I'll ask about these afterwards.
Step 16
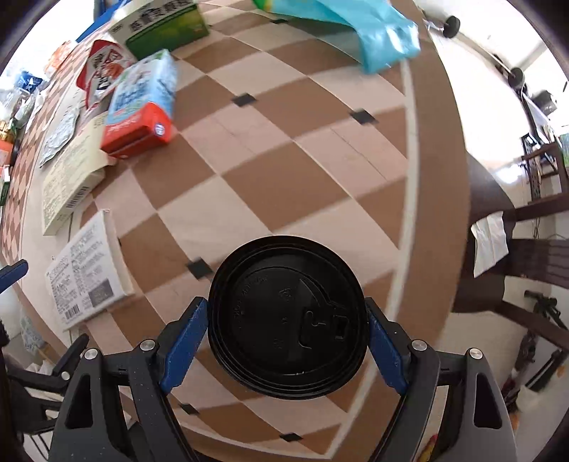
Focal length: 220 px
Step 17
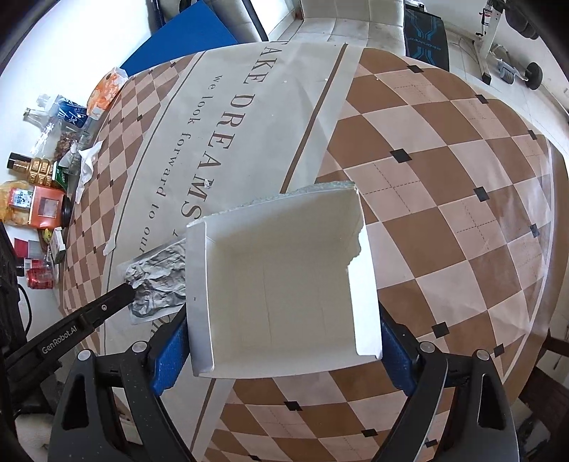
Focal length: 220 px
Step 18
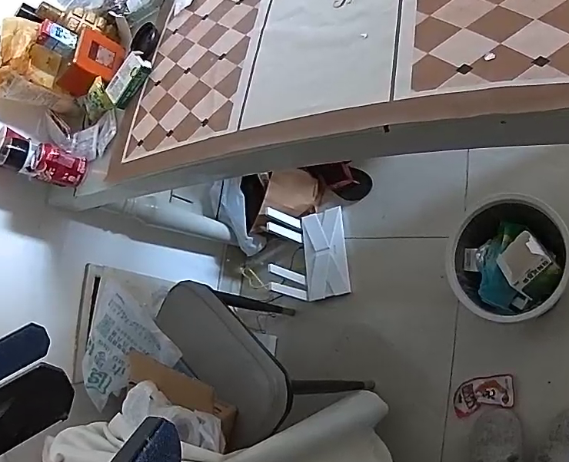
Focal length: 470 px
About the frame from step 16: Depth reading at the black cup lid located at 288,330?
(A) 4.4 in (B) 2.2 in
(A)
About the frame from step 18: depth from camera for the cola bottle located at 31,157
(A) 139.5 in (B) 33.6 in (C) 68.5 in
(B)
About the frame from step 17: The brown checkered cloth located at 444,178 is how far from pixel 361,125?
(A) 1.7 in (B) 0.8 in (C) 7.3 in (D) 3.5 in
(D)
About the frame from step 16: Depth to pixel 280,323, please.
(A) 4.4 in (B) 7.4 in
(A)
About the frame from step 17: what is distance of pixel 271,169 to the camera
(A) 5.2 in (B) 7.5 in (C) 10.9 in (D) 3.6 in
(B)
